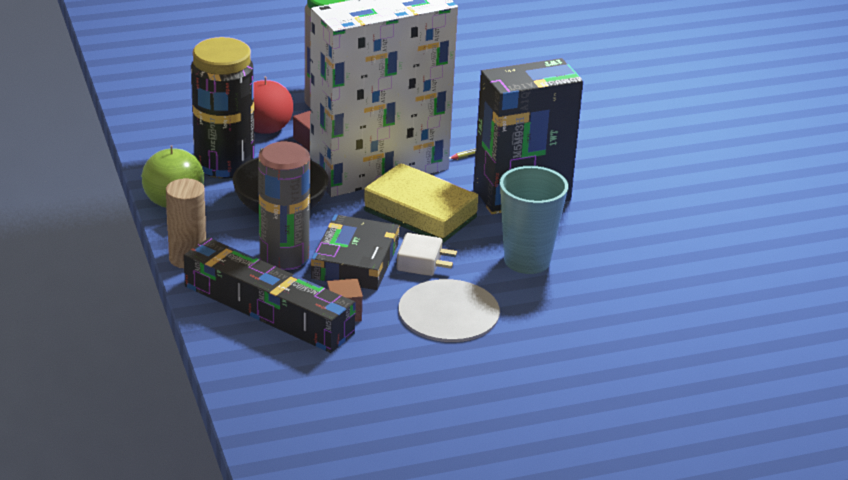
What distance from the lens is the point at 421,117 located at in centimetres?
203.6

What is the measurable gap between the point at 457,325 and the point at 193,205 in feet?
0.989

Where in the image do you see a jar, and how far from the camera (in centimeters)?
(222, 105), 199.9 centimeters

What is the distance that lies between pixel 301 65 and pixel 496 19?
294 millimetres

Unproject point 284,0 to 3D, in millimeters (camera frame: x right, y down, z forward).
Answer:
(-189, -325, 2442)

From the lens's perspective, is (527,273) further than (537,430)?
Yes

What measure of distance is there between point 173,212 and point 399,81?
302mm

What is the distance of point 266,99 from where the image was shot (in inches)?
82.98

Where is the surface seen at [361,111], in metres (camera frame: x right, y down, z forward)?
(-0.069, -0.142, 1.991)

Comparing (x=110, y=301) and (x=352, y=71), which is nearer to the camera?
(x=352, y=71)

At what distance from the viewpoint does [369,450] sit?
1676mm

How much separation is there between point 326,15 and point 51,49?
6.490 ft

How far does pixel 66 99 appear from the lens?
3.624 meters

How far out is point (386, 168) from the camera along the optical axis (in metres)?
2.051

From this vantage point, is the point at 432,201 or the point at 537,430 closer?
the point at 537,430

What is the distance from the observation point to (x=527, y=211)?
6.138ft

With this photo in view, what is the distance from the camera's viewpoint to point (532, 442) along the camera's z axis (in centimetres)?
169.5

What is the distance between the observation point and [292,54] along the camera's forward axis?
2.314 m
